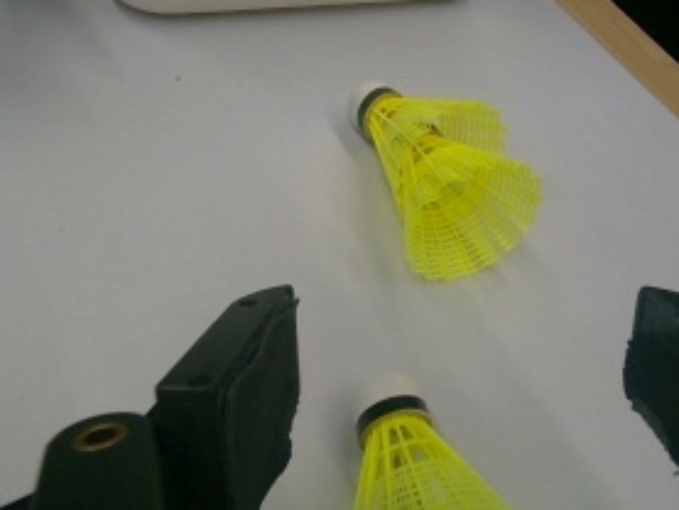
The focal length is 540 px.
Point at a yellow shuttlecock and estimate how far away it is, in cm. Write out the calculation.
Position in the image: (466, 192)
Edges: (425, 99), (490, 263)
Size in the image = √((490 - 425)² + (263 - 99)²) = 176 px
Real size ≈ 8.1 cm
Distance from the camera = focal length · real size / size in the image = 540 · 8.1 / 176 = 24.9 cm
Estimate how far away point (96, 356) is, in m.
0.19
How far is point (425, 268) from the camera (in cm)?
24.4
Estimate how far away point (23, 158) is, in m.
0.23
